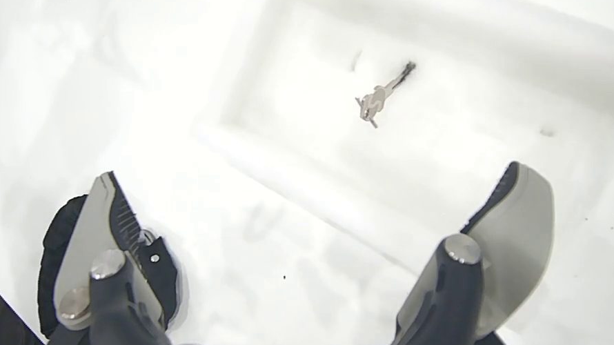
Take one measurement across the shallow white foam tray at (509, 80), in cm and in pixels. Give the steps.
Physical span ≈ 26.2 cm
Edge pixels: (225, 52), (604, 181)
Span in the image = √((604 - 225)² + (181 - 52)²) = 400 px
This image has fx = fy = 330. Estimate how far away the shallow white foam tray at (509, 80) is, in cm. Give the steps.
Distance = focal length · physical span / span in the image = 330 · 26.2 / 400 = 21.6 cm
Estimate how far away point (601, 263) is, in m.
0.20
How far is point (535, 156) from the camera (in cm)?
19.5
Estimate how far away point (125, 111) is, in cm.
34.2
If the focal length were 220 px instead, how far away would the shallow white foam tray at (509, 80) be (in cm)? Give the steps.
Distance = focal length · physical span / span in the image = 220 · 26.2 / 400 = 14.4 cm
